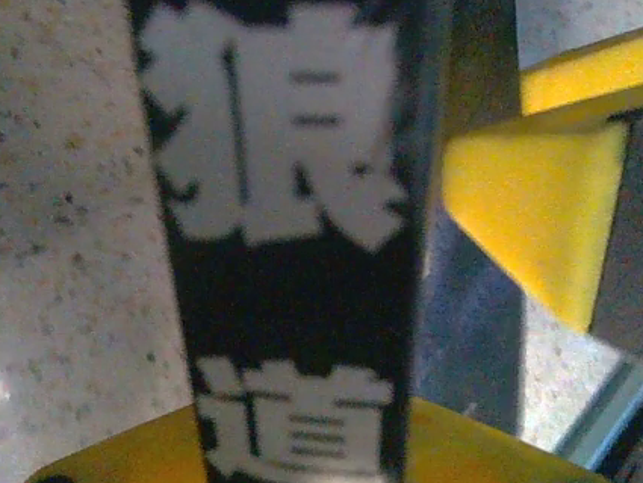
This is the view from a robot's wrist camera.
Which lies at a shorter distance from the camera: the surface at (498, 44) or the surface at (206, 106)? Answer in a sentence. The closer one is the surface at (206, 106).
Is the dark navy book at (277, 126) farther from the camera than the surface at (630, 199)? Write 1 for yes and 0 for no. 0
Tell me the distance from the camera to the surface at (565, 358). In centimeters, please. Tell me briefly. 27.3cm from the camera.
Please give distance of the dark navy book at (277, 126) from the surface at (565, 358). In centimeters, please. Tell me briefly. Around 27.0cm, point to point.
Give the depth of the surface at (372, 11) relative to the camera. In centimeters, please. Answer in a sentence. The camera is 3.2cm from the surface at (372, 11).
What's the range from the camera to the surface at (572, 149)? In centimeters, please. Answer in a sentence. The camera is 8.9cm from the surface at (572, 149).
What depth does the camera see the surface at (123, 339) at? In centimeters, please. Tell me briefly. Maybe 12.6cm.
